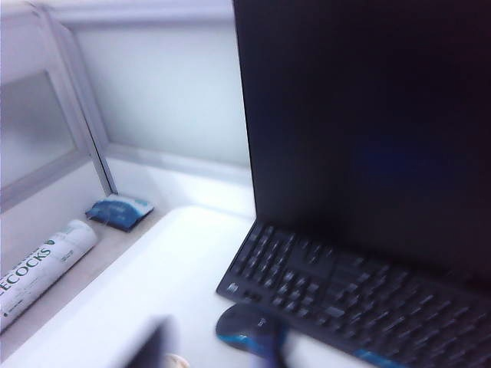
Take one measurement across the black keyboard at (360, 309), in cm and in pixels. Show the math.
Physical size ≈ 12.9 cm
Endpoints: (345, 350), (379, 259)
Apparent size = √((379 - 345)² + (350 - 259)²) = 97 px
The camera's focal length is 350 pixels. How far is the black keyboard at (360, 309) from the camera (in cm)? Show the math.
Distance = focal length · physical size / apparent size = 350 · 12.9 / 97 = 46.5 cm
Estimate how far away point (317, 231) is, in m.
0.51
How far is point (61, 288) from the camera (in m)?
0.63
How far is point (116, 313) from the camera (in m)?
0.51
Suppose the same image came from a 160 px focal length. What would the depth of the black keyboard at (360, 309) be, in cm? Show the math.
Distance = focal length · physical size / apparent size = 160 · 12.9 / 97 = 21.3 cm
